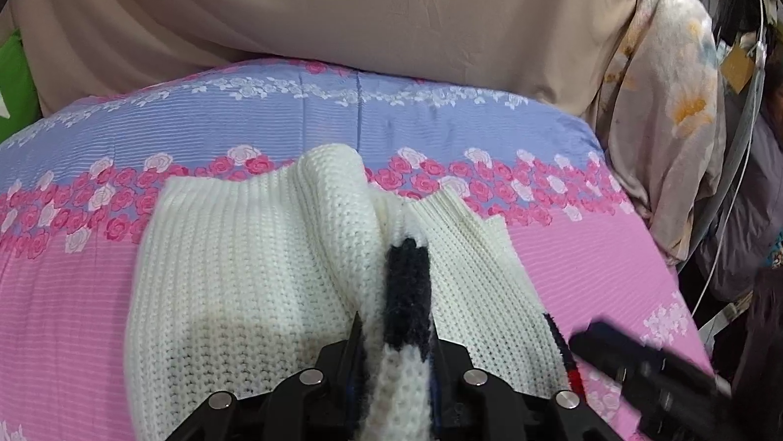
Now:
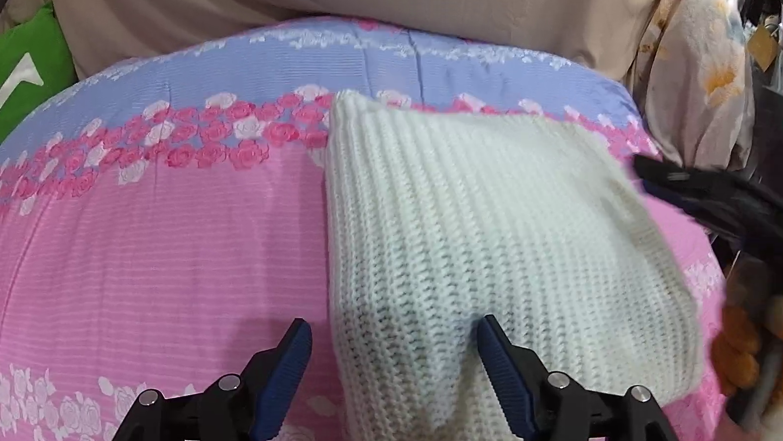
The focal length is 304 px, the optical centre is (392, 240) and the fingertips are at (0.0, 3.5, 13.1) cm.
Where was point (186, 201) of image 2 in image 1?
[121, 279]
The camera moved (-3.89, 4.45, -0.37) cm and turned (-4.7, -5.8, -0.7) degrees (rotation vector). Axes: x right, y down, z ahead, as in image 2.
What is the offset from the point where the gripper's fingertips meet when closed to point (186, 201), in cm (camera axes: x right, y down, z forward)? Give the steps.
In image 1: (121, 279)
Lens distortion: too large to triangulate
Estimated depth ≈ 19.5 cm
Right of the camera ≈ -16.0 cm
Down from the camera ≈ -3.0 cm
Offset = (right, down, depth) − fingertips = (-16.0, -3.0, 19.5) − (0.0, 3.5, 13.1) = (-16.0, -6.5, 6.4) cm
If I closed now, would that point be between the fingertips? no
